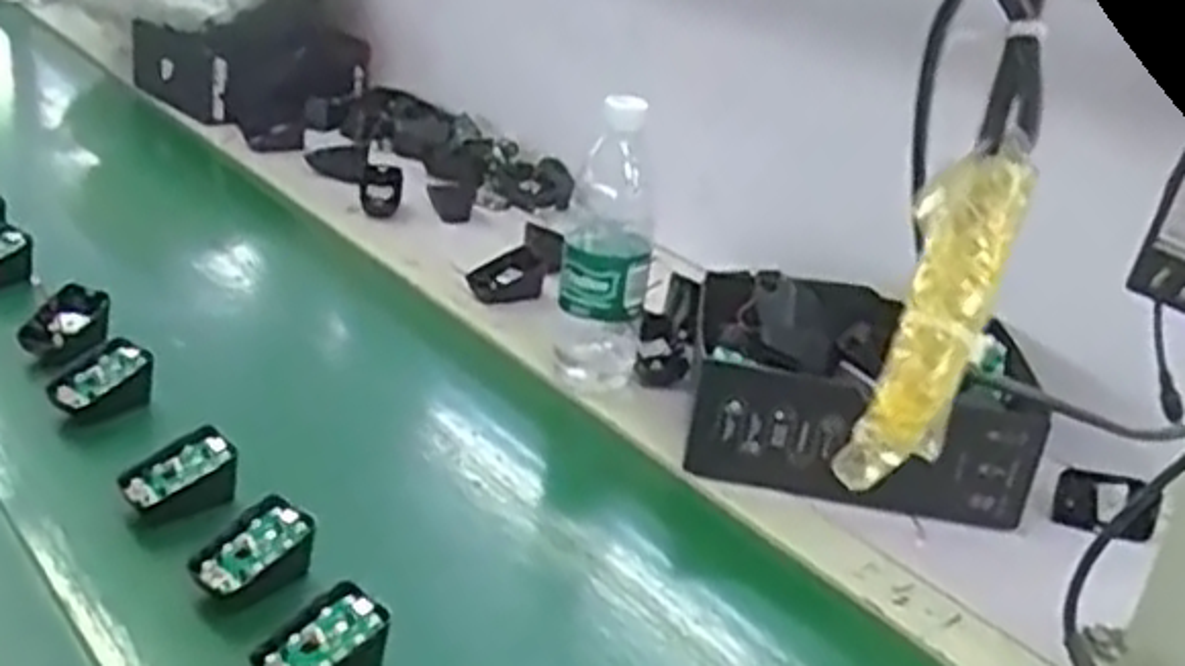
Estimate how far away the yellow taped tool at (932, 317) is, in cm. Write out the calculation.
Opposite edges: (975, 151), (863, 491)
True size across the view: about 7.2 cm
Apparent size = sqrt((975 - 863)^2 + (491 - 151)^2) = 358 px
Focal length: about 1210 px
Depth = focal length * true size / apparent size = 1210 * 7.2 / 358 = 24.3 cm
